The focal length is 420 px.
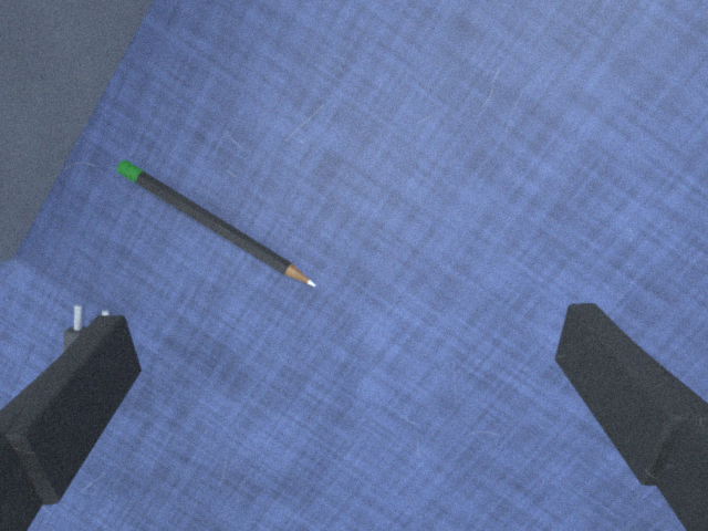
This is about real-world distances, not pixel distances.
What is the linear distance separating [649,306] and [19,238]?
1.277 feet

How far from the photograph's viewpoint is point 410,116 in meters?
0.234

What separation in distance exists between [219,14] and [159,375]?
0.229 metres

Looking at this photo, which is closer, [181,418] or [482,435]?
[482,435]

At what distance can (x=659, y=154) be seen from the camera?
224mm

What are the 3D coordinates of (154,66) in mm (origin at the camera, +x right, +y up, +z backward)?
(-115, 115, -244)

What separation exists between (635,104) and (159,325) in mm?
308

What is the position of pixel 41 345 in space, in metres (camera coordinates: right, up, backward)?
(-0.218, -0.056, -0.294)

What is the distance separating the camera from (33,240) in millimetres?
277

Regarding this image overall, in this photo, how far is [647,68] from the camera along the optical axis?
21.6 cm

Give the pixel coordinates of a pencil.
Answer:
[210, 220]

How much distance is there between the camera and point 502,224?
24.1 centimetres

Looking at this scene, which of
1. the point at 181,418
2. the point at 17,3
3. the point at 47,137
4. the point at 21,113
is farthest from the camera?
the point at 181,418

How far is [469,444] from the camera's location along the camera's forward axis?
274mm

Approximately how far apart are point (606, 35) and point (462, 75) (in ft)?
0.238

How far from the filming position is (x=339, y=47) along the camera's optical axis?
230 mm

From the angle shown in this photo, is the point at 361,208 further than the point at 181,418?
No

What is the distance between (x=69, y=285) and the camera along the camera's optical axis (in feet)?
0.923
